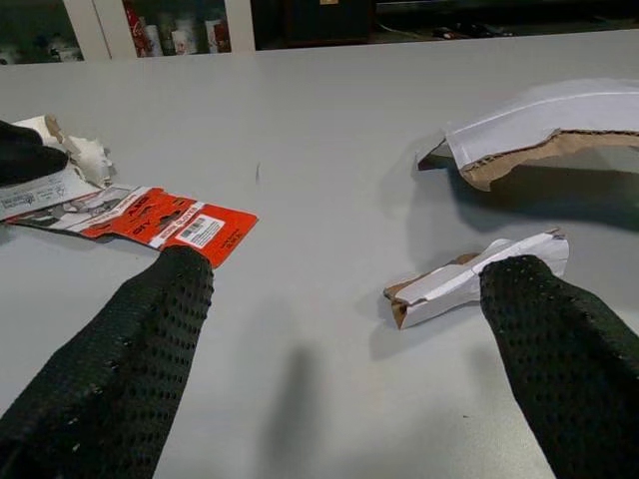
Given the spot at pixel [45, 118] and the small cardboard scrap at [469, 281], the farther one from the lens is the spot at pixel [45, 118].
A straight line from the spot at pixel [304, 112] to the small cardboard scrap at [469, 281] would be 0.293 m long.
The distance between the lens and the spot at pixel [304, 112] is 0.421 m.
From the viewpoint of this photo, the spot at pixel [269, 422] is 0.156 m away.
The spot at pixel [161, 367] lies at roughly 0.072 m from the camera.
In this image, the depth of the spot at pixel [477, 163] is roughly 0.219 m.
